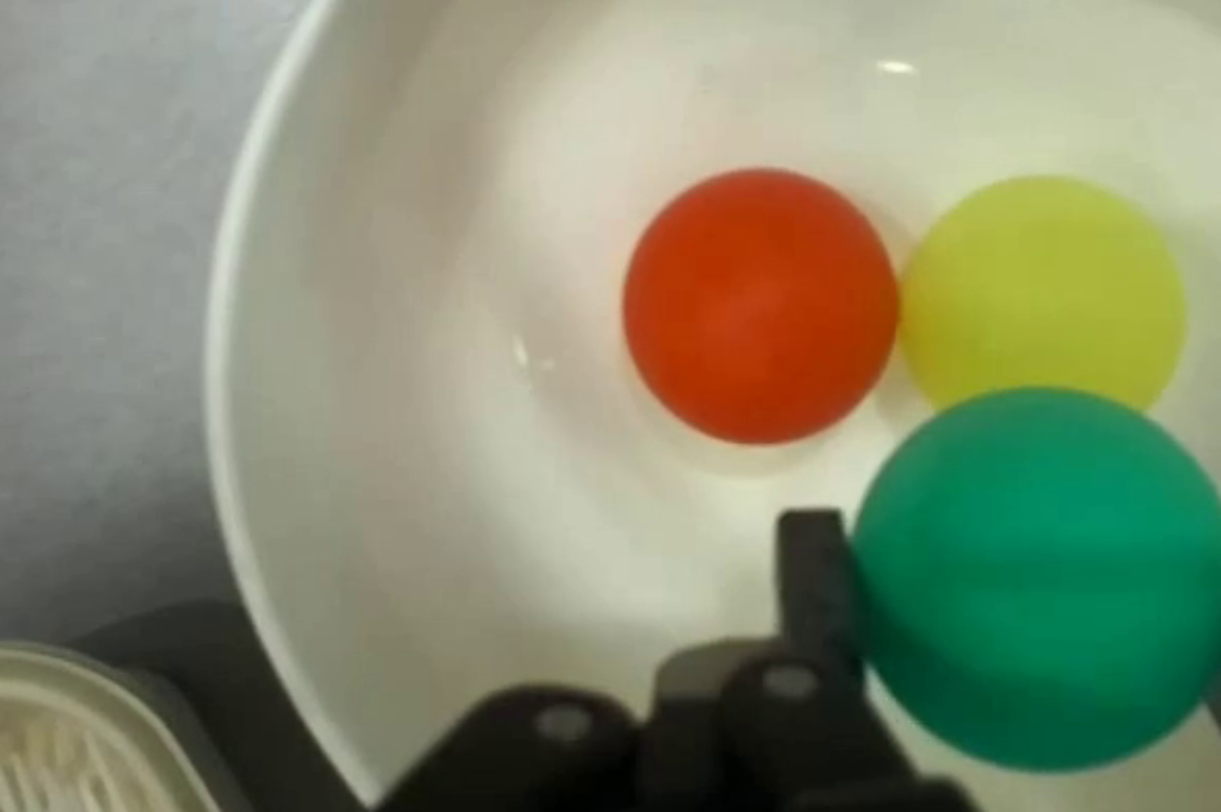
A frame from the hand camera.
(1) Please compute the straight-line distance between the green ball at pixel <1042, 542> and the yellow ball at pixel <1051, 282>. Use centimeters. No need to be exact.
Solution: 7
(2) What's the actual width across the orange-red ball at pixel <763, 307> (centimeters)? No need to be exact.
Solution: 4
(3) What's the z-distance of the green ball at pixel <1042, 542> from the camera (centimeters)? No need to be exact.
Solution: 15
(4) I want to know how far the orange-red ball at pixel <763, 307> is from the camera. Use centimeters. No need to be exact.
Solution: 21
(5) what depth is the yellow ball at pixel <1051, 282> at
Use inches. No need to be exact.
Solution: 8
